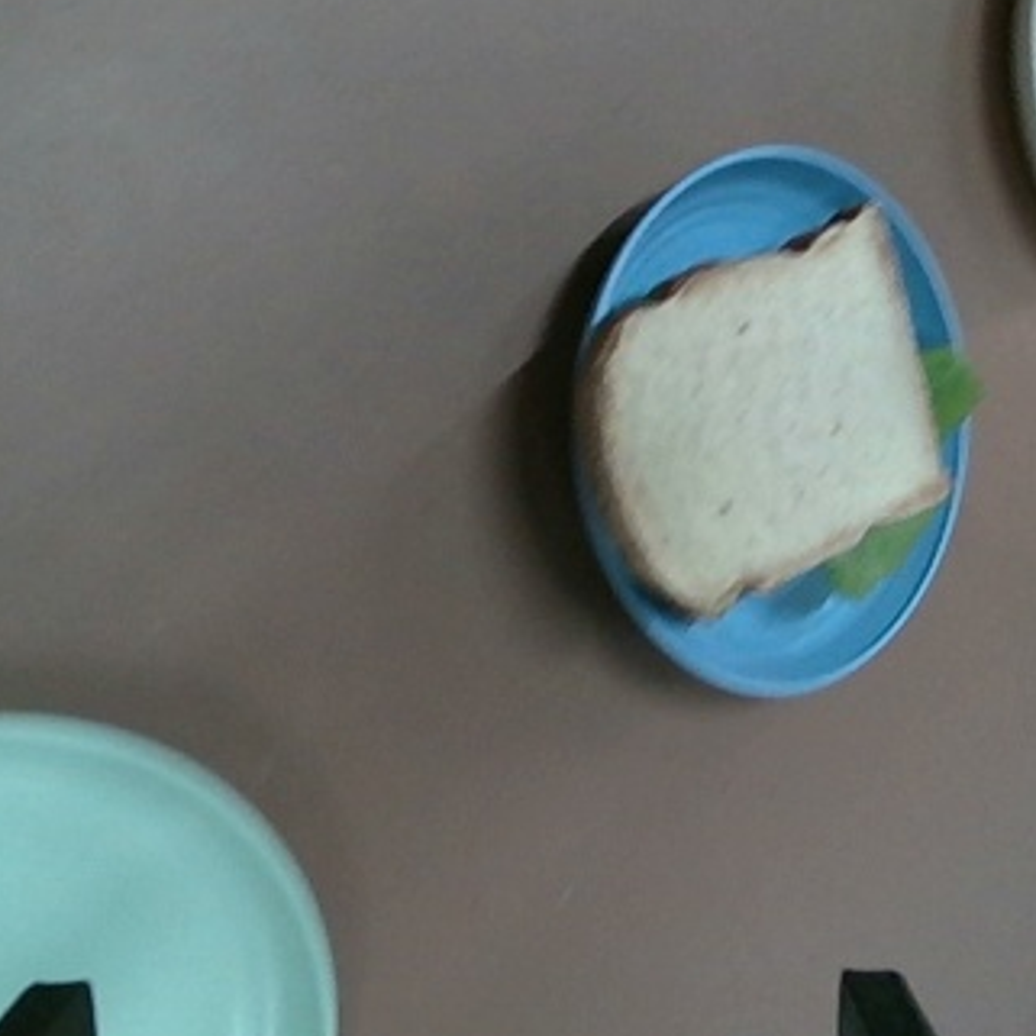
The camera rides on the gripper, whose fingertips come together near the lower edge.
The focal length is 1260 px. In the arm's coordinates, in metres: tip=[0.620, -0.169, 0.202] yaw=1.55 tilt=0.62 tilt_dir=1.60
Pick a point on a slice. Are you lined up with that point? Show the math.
Slice: pixel (756, 417)
Where the gripper would land if lowered vertically: (91, 746)
Gap right in the picture ~ 0.206 m
Gap up in the picture ~ 0.081 m
Picture right, in the arm's axes = (cos(yaw), sin(yaw)) = (cos(1.55), sin(1.55)) = (0.021, 1.000)
Picture up, in the arm's axes = (-sin(yaw), cos(yaw)) = (-1.000, 0.021)
Move = gap right * picture right + gap up * picture up = 0.206 * (0.021, 1.000) + 0.081 * (-1.000, 0.021) = (-0.077, 0.208) m
New position = tip + move = (0.620, -0.169) + (-0.077, 0.208) = (0.543, 0.039) m
Length of the move = sqrt((-0.077)**2 + 0.208**2) = 0.222 m
Lined up (within 0.02 m)? 0.222 >= 0.02, so no
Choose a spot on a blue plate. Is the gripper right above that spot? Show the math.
Blue plate: pixel (798, 637)
Where the gripper would land if lowered vertically: (91, 746)
Gap right in the picture ~ 0.272 m
Gap up in the picture ~ -0.001 m
Picture right, in the arm's axes = (cos(yaw), sin(yaw)) = (cos(1.55), sin(1.55)) = (0.021, 1.000)
Picture up, in the arm's axes = (-sin(yaw), cos(yaw)) = (-1.000, 0.021)
Move = gap right * picture right + gap up * picture up = 0.272 * (0.021, 1.000) + (-0.001) * (-1.000, 0.021) = (0.007, 0.272) m
New position = tip + move = (0.620, -0.169) + (0.007, 0.272) = (0.627, 0.103) m
Length of the move = sqrt(0.007**2 + 0.272**2) = 0.272 m
Lined up (within 0.02 m)? 0.272 >= 0.02, so no
